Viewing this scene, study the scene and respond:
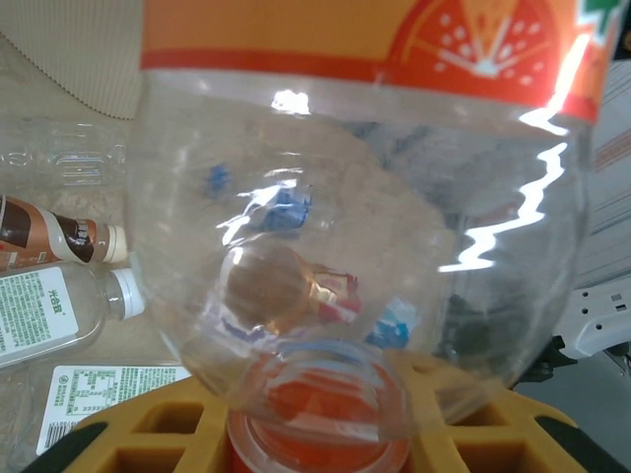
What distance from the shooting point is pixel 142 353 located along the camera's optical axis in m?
0.319

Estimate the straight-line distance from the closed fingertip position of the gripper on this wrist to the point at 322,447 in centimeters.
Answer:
5.2

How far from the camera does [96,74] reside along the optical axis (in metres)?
0.370

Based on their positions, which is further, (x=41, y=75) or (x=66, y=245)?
(x=41, y=75)

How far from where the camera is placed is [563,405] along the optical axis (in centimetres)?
59.5

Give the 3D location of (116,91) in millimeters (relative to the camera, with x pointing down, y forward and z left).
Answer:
(-145, 388, 198)

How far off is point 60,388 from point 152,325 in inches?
3.69

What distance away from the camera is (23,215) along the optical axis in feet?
0.895

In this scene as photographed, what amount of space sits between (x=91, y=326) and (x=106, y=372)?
0.035m

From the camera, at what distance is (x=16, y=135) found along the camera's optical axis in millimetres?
296

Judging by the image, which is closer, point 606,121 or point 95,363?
point 95,363

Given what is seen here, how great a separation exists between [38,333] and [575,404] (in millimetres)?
703

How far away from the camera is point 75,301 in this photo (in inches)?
10.75

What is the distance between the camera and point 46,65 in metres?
0.381

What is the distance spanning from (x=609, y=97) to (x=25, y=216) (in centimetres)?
70.9

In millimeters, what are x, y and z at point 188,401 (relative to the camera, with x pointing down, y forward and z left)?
(31, 71, 23)

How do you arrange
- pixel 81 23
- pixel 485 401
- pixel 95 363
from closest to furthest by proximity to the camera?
1. pixel 485 401
2. pixel 95 363
3. pixel 81 23

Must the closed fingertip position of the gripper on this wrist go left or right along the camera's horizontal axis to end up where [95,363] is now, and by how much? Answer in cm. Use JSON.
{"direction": "left", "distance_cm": 15.2}

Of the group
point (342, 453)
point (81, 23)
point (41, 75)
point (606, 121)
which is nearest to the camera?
point (342, 453)

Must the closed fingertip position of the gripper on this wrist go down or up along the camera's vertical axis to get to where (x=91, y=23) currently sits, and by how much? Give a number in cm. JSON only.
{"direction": "up", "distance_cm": 21.5}

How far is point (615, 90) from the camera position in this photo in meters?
0.534

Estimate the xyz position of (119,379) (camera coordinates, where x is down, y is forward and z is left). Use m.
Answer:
(0.102, 0.267, 0.134)

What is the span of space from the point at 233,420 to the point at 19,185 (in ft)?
1.076

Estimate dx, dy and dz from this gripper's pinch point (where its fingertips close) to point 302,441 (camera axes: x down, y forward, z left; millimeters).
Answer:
(-11, -51, 2)

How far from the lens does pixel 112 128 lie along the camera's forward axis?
1.113 feet

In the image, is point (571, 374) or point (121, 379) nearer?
point (121, 379)

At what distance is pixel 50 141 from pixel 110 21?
11.4 centimetres
